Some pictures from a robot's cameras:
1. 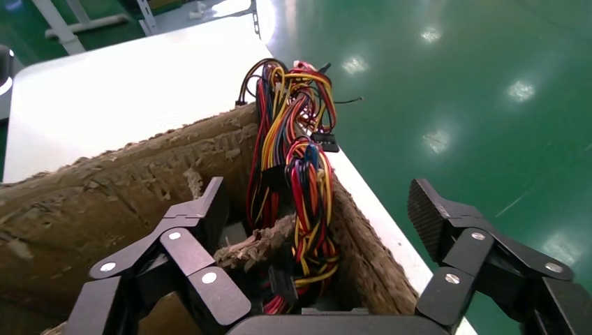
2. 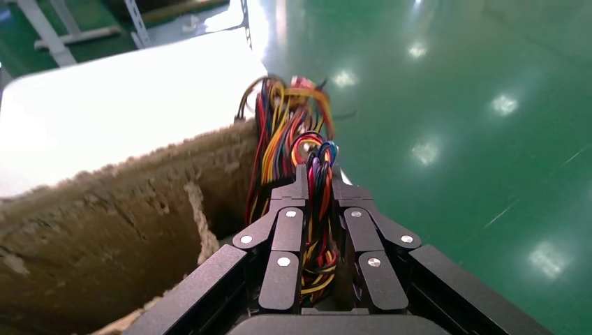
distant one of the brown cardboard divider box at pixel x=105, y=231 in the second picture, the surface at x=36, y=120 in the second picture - The surface at x=36, y=120 in the second picture
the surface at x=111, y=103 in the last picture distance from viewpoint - 27.0 inches
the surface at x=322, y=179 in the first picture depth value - 7.2 inches
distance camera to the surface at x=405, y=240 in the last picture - 4.0 inches
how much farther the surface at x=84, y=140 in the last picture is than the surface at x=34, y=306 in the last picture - 13.5 inches
